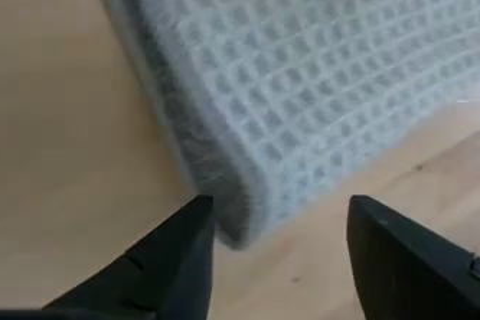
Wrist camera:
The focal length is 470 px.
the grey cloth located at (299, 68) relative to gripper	Right 0.9 centimetres, up 2.8 centimetres and forward 3.3 centimetres
